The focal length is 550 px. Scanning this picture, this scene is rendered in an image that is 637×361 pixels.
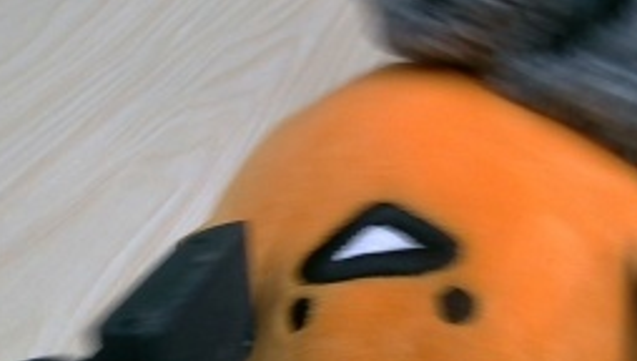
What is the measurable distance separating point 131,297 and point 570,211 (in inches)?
2.85

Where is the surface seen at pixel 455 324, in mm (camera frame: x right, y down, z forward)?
(21, 22, 81)

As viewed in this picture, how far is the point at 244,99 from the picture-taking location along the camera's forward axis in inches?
11.02

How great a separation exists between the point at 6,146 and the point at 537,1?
230mm

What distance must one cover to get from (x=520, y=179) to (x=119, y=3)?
0.299 meters

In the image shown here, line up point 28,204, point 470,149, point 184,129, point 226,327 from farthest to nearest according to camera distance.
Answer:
point 184,129, point 28,204, point 470,149, point 226,327

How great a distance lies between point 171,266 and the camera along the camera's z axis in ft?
0.258

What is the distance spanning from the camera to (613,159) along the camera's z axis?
4.29 inches

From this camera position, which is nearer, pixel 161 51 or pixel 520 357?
pixel 520 357

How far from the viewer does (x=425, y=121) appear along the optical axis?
0.371ft

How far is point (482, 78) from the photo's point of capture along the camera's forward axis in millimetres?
126

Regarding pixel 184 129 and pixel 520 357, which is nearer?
pixel 520 357

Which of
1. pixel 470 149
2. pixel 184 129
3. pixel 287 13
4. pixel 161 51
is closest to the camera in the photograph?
pixel 470 149

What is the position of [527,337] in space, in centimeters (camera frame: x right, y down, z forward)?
(3.7, 2.8, 9.0)

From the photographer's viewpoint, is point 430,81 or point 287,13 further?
point 287,13

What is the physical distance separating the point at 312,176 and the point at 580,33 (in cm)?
7.1

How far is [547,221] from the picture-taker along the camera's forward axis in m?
0.098

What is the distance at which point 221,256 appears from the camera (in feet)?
0.263

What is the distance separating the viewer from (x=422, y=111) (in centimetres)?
11.6

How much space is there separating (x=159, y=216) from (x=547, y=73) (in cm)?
16.2

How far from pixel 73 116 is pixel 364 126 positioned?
0.645 ft

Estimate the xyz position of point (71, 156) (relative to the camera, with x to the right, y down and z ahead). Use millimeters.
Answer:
(-104, -10, 251)

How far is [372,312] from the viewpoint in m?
0.083
